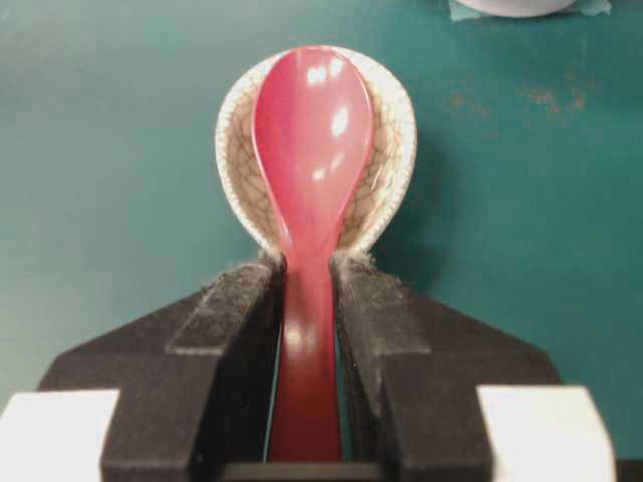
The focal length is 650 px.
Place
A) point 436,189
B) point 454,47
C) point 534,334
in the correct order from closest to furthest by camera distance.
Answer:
point 534,334, point 436,189, point 454,47

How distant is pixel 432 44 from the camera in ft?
0.90

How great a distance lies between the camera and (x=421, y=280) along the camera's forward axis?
21.1 cm

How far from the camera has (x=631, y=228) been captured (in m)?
0.22

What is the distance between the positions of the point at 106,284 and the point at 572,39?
0.688ft

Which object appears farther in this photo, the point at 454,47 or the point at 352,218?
the point at 454,47

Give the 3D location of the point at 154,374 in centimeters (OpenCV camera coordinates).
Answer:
(-2.1, 1.6, 8.6)

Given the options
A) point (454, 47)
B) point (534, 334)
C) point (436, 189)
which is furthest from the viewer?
point (454, 47)

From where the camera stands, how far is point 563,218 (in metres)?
0.22

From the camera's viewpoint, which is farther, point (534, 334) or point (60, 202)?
point (60, 202)

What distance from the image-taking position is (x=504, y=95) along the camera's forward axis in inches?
10.06

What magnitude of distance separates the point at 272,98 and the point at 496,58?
10.7 cm

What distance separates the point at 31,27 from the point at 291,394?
22.5cm

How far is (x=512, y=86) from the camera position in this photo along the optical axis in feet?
0.85

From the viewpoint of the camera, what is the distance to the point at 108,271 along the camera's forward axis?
0.717 ft

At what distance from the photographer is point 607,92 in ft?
0.83

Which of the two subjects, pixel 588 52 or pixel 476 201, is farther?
pixel 588 52

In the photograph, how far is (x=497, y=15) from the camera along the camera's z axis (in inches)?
11.09

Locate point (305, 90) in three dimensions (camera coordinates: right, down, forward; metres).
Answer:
(-0.004, -0.053, 0.216)

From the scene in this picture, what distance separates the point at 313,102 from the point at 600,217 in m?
0.10

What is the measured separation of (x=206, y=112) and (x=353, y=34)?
73 millimetres

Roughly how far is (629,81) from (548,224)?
3.21 inches

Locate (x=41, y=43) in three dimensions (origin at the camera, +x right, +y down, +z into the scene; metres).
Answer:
(-0.120, -0.091, 0.284)
